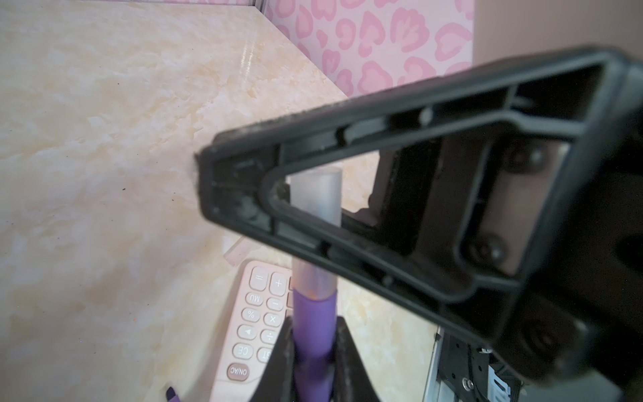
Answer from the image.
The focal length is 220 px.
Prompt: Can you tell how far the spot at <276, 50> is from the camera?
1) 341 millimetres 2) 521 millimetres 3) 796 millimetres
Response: 2)

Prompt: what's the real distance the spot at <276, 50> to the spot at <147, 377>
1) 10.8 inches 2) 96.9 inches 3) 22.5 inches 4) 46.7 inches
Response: 3)

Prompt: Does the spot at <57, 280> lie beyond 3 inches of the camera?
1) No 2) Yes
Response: 2)

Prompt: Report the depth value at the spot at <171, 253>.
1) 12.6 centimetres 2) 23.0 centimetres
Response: 2)

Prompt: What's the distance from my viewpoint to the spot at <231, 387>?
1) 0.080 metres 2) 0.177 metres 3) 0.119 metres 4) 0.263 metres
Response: 2)

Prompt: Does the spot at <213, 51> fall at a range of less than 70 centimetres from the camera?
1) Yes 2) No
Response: 1)

